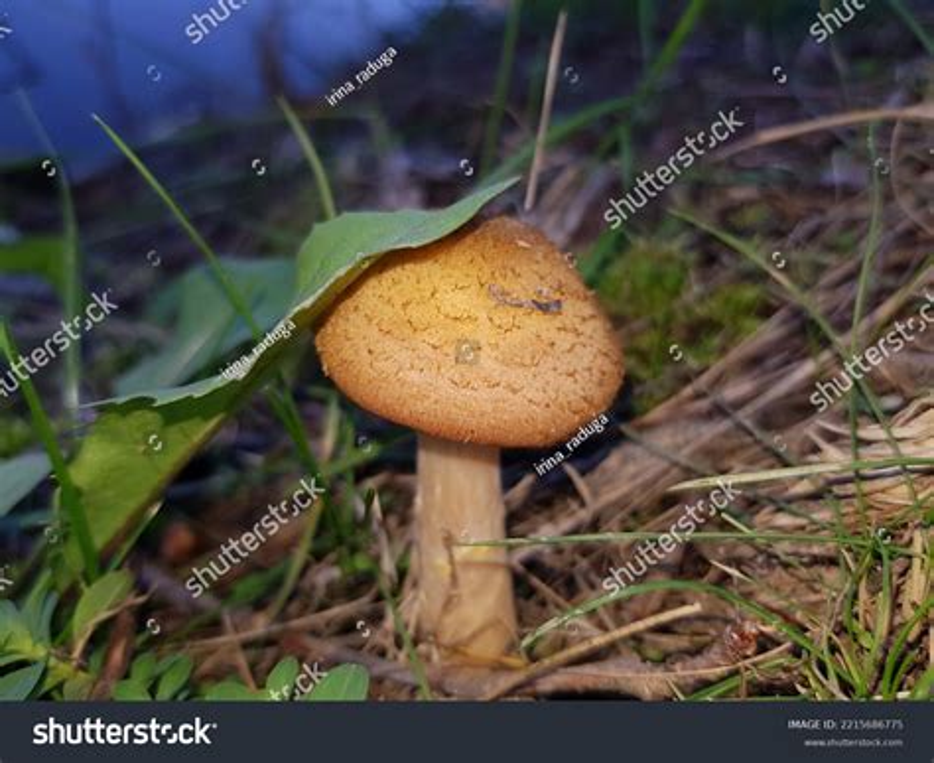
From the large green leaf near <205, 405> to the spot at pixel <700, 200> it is 15 centimetres.
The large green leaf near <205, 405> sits 29 centimetres from the camera.
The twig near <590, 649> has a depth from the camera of 31 centimetres.
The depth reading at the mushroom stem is 32 centimetres.
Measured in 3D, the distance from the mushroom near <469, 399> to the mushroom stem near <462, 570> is 5 centimetres.
